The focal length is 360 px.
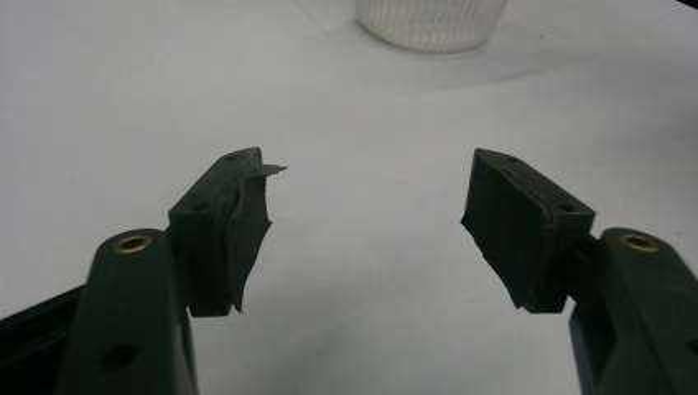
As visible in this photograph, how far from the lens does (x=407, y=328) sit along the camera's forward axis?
0.140 m

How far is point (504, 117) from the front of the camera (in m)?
0.247

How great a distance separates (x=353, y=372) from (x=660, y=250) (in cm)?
9.7

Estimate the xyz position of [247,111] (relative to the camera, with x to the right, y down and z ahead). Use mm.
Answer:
(-61, -52, 214)

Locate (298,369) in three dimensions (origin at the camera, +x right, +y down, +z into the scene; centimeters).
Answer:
(-1.8, 6.0, 12.5)

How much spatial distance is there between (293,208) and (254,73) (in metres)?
0.120

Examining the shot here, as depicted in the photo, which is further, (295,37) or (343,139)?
(295,37)

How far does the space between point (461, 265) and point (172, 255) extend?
0.417ft

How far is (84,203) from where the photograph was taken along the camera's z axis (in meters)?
0.157

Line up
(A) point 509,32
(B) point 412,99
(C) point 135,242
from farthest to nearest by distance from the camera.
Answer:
(A) point 509,32
(B) point 412,99
(C) point 135,242

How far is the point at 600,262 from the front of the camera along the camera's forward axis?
7.3cm

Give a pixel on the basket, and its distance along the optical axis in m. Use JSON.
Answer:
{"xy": [432, 22], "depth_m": 0.267}

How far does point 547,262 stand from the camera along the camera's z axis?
7.9 cm

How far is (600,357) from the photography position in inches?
2.64

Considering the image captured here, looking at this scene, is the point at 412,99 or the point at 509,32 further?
the point at 509,32

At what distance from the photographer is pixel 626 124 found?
263 millimetres

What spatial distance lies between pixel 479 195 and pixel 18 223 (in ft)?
0.592

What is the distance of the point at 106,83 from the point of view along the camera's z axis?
0.215m
